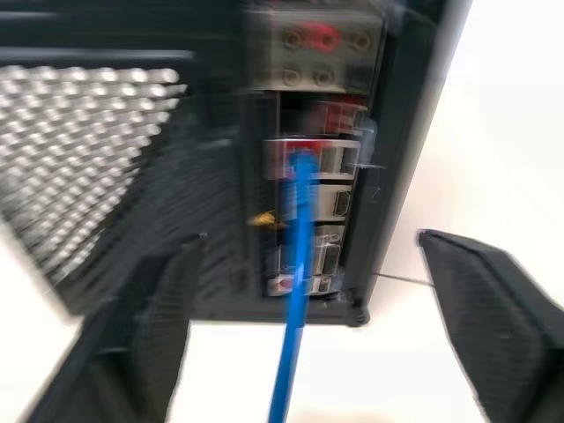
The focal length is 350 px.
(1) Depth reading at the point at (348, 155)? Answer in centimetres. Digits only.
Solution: 14
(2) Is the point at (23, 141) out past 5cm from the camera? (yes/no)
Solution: Yes.
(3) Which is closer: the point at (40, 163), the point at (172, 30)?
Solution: point at (172, 30)
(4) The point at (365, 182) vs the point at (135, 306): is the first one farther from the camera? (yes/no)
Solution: Yes.
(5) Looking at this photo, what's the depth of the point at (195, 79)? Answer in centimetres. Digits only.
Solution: 12
